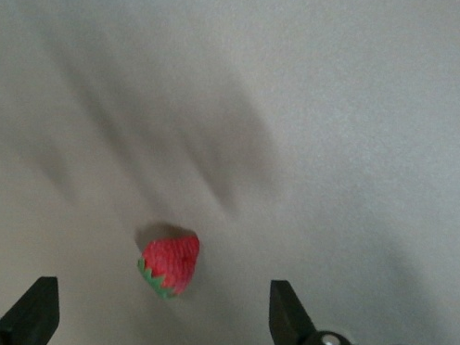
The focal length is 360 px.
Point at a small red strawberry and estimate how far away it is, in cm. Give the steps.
Location: (169, 258)
Edges: (166, 239), (174, 295)
Span in pixels = √((174 − 166)² + (295 − 239)²) = 57 px
Physical span ≈ 3.1 cm
Distance = focal length × physical span ÷ span in pixels = 360 × 3.1 ÷ 57 = 19.6 cm
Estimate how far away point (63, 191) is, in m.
0.214
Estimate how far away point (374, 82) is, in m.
0.173
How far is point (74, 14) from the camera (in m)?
0.184
